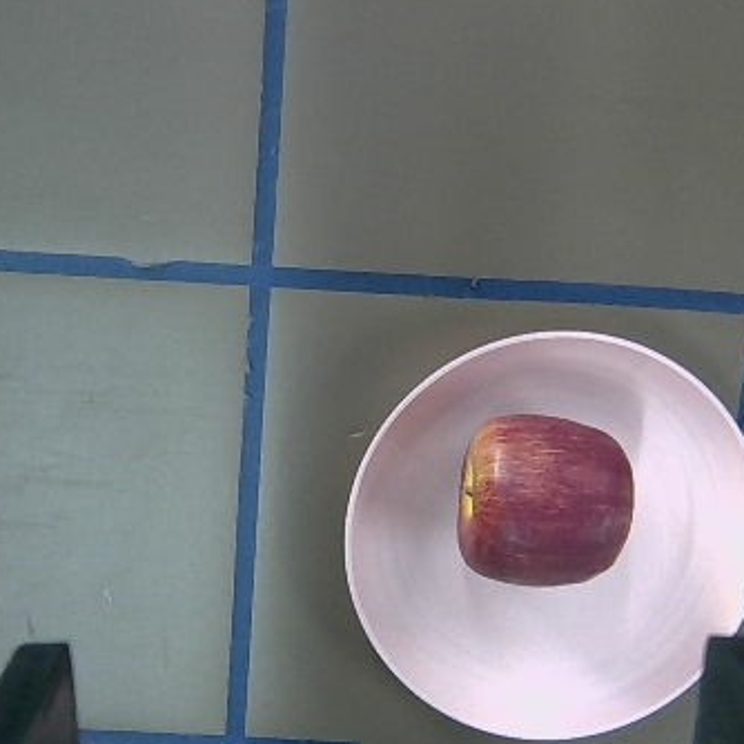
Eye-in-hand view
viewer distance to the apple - 427mm.
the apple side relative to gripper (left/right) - Right.
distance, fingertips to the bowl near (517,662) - 374mm.
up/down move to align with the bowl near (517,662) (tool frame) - 154mm down.
